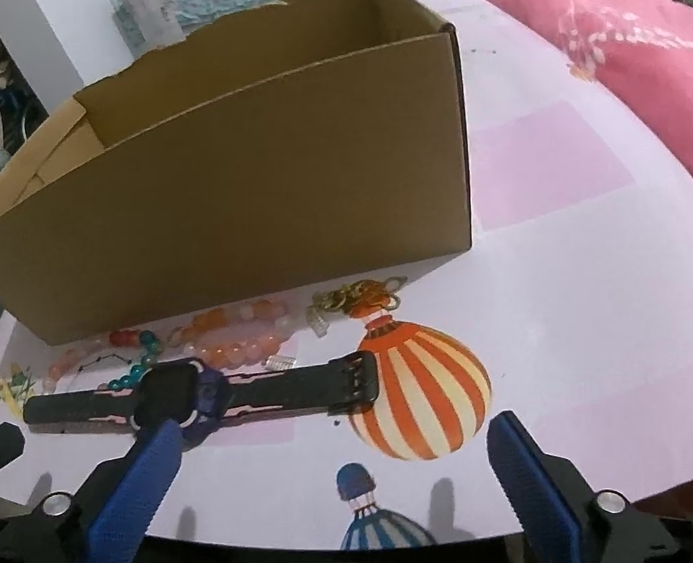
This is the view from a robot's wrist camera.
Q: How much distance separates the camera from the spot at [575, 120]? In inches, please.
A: Roughly 9.2 in from the viewpoint.
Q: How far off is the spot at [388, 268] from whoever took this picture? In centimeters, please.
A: 21.8 cm or so.
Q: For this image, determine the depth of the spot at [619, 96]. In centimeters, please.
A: Depth: 23.9 cm.
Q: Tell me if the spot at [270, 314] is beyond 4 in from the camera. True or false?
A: true
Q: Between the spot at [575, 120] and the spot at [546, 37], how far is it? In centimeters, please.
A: Around 17.8 cm.
